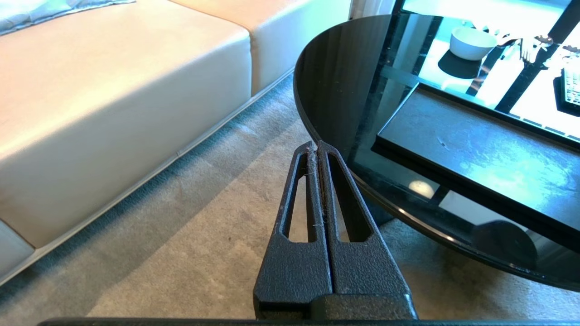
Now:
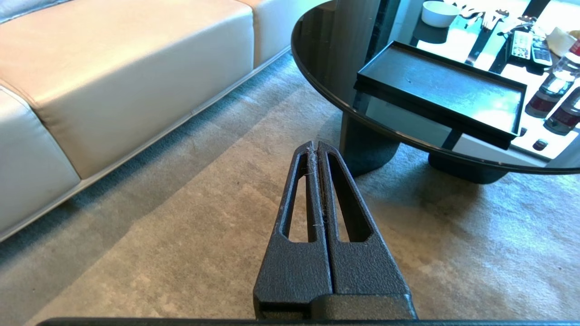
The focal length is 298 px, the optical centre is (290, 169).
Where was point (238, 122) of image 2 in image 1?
[233, 158]
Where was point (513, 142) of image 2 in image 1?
out of view
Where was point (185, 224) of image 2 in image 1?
[164, 295]
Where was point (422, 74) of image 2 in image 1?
[458, 131]
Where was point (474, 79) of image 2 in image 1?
[524, 139]
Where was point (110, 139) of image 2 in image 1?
[71, 200]
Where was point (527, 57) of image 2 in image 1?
out of view
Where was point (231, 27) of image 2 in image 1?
[224, 56]
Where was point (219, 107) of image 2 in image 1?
[212, 139]
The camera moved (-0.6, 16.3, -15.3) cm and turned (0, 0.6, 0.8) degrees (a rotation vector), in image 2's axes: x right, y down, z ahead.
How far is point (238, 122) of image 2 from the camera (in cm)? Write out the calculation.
Same point in image 1: (233, 158)
Lens distortion: small
With the camera's turn undone = (233, 158) rotated by (0, -0.6, -0.8) degrees = (230, 159)
Parallax in y = 159 - 122 = 37 px
Pixels from centre = 159 - 169 = -10 px
Depth = (focal length * move down - pixels from centre * move ahead) / parallax = (298 * 16.3 - (-10) * (-15.3)) / 37 = (4857.4 - 153) / 37 = 4704.4 / 37 = 127.1 cm
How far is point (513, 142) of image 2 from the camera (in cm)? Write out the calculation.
Same point in image 1: out of view, so can't triangulate
Estimated depth ≈ 60.3 cm
